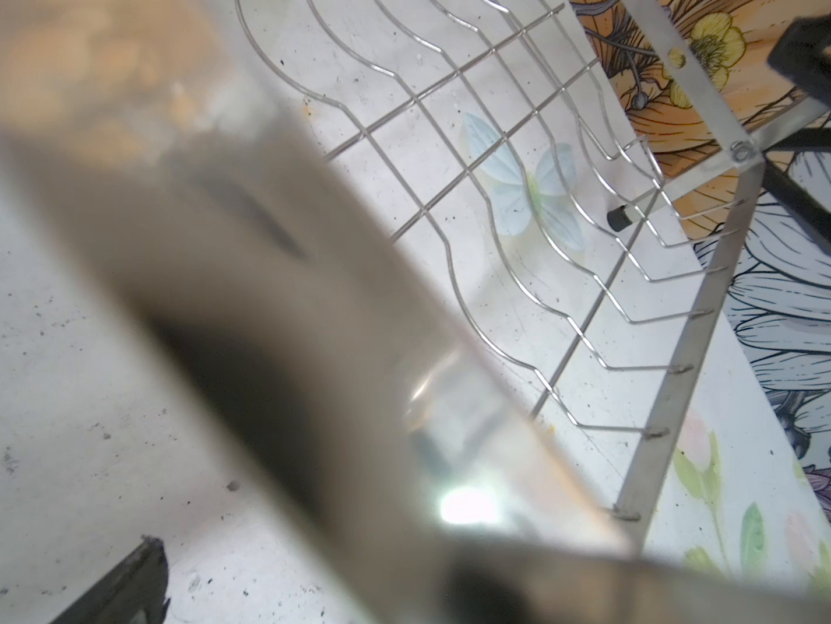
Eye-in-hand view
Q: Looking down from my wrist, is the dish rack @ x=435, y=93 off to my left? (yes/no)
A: no
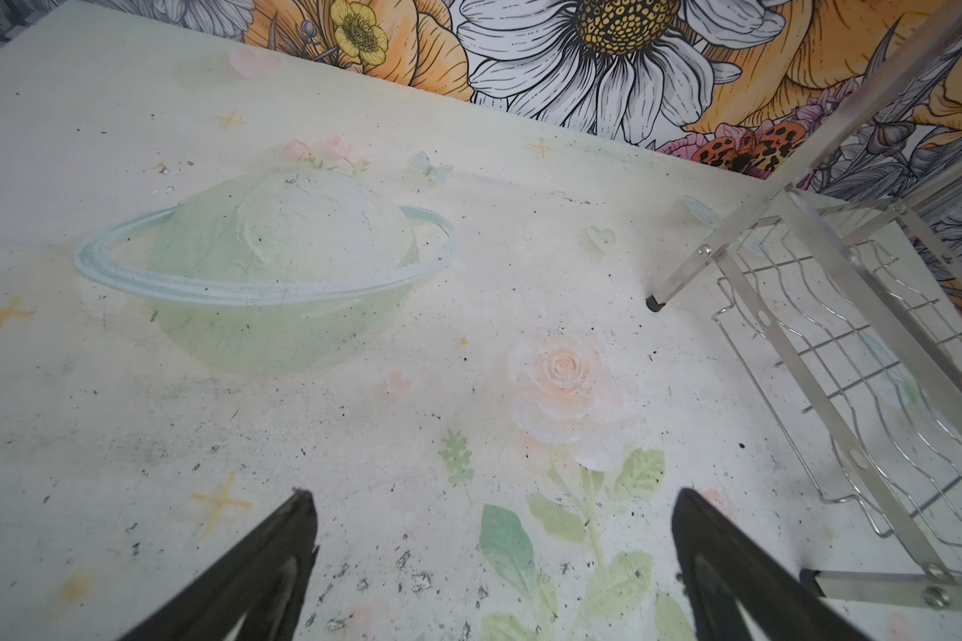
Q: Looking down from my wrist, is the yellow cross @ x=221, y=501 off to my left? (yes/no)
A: yes
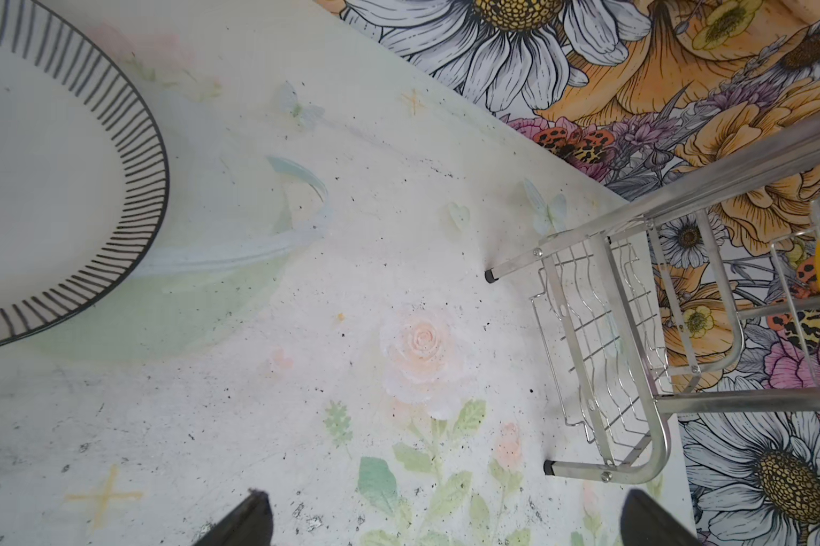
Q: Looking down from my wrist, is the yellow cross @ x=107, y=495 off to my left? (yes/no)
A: yes
